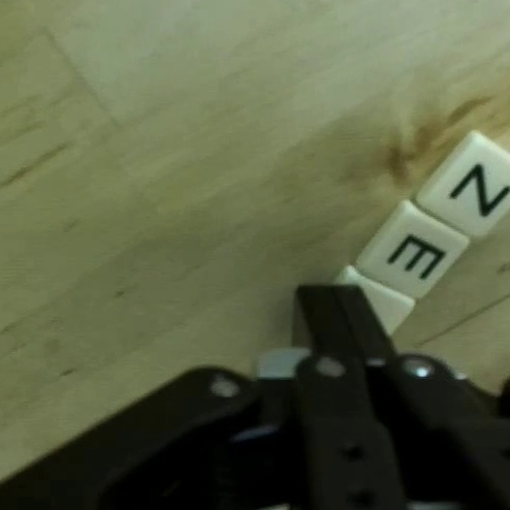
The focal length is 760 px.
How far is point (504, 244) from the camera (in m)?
0.173
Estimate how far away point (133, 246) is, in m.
0.161
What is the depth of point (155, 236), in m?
0.160
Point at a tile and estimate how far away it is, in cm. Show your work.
Location: (483, 178)
Opposite edges: (447, 223), (506, 151)
Size in the image = sqrt((506 - 447)^2 + (223 - 151)^2) = 93 px
Actual size: about 1.9 cm
Distance from the camera = focal length * actual size / size in the image = 760 * 1.9 / 93 = 15.5 cm
